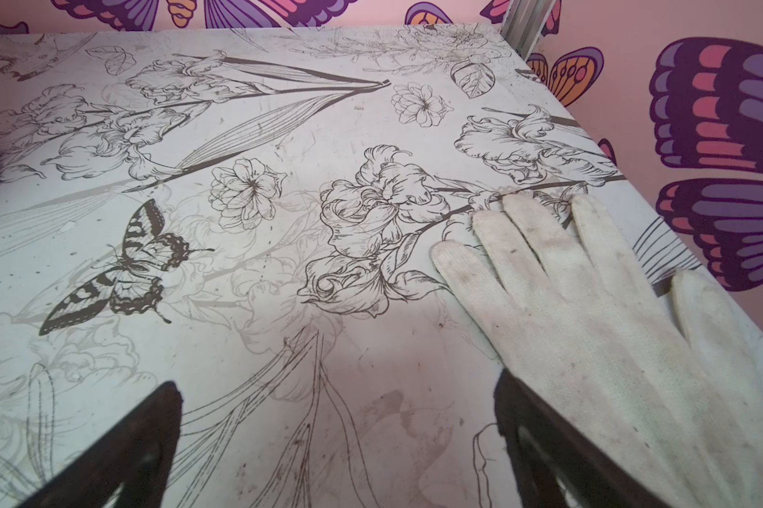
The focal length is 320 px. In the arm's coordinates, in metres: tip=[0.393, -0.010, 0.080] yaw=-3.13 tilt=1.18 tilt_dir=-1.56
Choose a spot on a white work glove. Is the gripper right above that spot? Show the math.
White work glove: pixel (660, 396)
Going straight down, the gripper lands at: (337, 442)
Gap right in the image: about 0.157 m
Gap up in the image: about 0.020 m
Image right, in the arm's axes = (cos(yaw), sin(yaw)) = (cos(-3.13), sin(-3.13)) = (-1.000, -0.012)
Image up, in the arm's axes = (-sin(yaw), cos(yaw)) = (0.012, -1.000)
Move = gap right * image right + gap up * image up = 0.157 * (-1.000, -0.012) + 0.020 * (0.012, -1.000) = (-0.157, -0.022) m
Target = tip + move = (0.393, -0.010) + (-0.157, -0.022) = (0.236, -0.032) m
Distance to move = sqrt((-0.157)^2 + (-0.022)^2) = 0.159 m
Lined up (within 0.02 m)? 0.159 >= 0.02, so no
